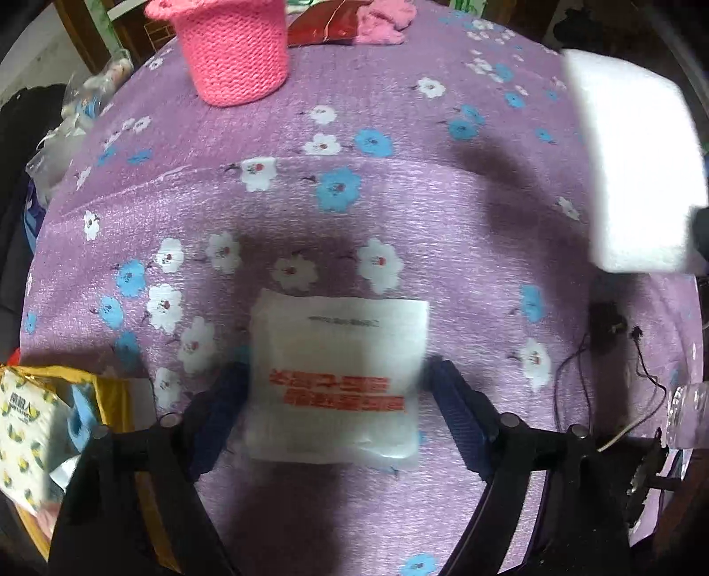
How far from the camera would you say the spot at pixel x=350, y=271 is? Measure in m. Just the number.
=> 0.120
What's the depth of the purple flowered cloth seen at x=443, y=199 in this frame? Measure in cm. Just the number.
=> 12.6
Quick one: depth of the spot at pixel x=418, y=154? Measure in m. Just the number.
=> 0.140
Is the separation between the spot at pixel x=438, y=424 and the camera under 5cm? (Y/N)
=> N
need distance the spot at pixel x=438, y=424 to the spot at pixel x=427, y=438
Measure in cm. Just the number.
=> 0.8
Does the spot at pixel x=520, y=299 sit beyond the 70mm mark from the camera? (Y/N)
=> Y
